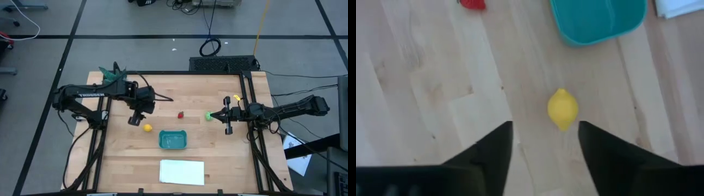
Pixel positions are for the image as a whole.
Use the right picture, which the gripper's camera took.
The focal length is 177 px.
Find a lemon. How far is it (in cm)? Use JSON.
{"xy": [563, 109], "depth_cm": 23.6}
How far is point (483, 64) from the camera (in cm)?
27.3
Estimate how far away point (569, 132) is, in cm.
27.7
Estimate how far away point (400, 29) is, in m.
0.272
